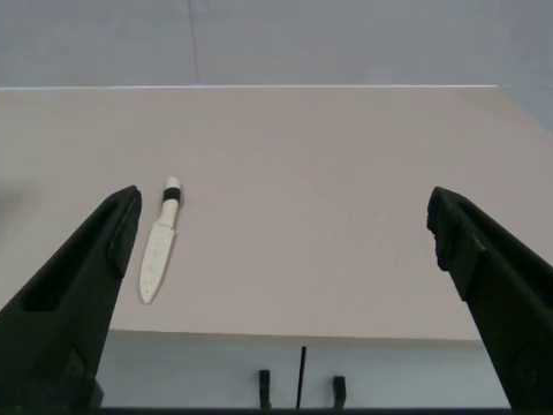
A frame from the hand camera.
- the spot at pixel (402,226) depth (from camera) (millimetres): 416
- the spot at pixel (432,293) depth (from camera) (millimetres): 362
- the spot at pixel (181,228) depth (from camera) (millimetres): 410
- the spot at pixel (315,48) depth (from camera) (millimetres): 752
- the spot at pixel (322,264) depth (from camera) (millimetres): 378
